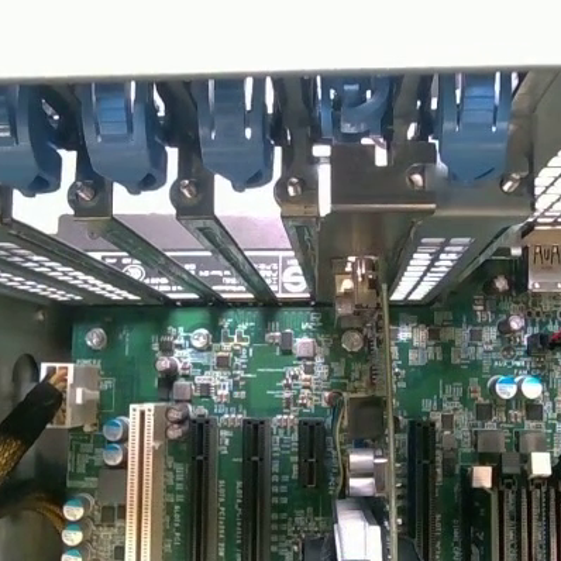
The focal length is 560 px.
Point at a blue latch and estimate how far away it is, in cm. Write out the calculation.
Location: (231, 126)
Edges: (199, 137), (268, 130)
Size in the image = sqrt((268 - 199)^2 + (137 - 130)^2) = 69 px
Physical size: about 1.2 cm
Distance from the camera = focal length * physical size / size in the image = 560 * 1.2 / 69 = 9.7 cm
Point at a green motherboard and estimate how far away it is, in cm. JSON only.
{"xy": [261, 351], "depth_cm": 21.5}
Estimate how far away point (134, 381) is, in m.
0.22
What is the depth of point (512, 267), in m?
0.20
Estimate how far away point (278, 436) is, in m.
0.21
